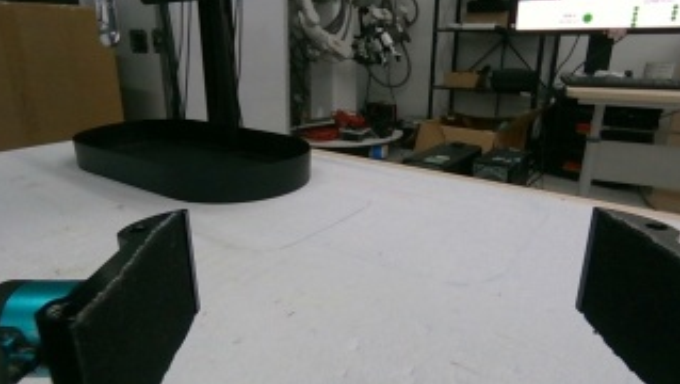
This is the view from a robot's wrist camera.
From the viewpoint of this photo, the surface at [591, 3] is one hundred fifty-two centimetres away.
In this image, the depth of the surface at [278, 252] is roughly thirty centimetres.
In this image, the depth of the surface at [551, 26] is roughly one hundred fifty-eight centimetres.
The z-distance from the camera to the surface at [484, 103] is two hundred eighty-two centimetres.
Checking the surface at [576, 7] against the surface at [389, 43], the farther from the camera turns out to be the surface at [389, 43].
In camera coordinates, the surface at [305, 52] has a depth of two hundred forty-five centimetres.
